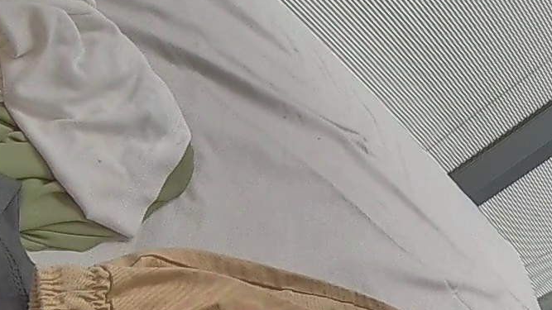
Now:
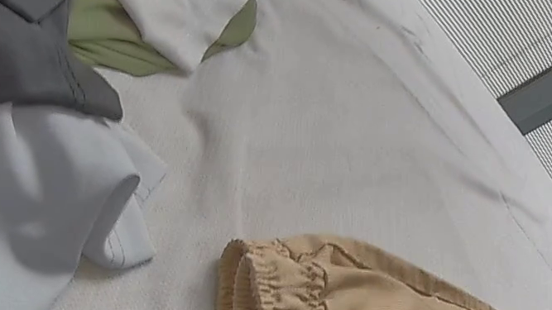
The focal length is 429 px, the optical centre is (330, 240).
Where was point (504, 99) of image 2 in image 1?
[462, 170]
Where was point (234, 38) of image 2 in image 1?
[172, 192]
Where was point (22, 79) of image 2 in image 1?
out of view
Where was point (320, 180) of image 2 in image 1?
out of view
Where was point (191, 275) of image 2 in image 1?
out of view
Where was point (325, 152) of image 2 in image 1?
hidden
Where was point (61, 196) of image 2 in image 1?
out of view
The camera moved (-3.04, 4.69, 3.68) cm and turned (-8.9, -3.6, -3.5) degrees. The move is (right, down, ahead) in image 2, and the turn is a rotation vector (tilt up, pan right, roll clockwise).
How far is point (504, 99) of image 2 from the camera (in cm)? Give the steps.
Match in image 1: (462, 170)
Lens distortion: too large to triangulate
Depth ≈ 140.3 cm
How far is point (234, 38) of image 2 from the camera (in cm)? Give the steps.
Match in image 1: (172, 192)
Lens distortion: too large to triangulate
Depth ≈ 27.5 cm
